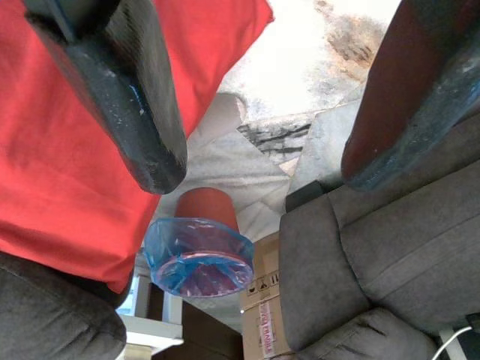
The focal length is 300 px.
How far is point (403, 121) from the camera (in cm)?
6.4
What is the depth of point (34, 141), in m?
0.32
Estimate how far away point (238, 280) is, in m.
0.89
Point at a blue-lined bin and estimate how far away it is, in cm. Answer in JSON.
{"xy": [198, 255], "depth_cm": 75.1}
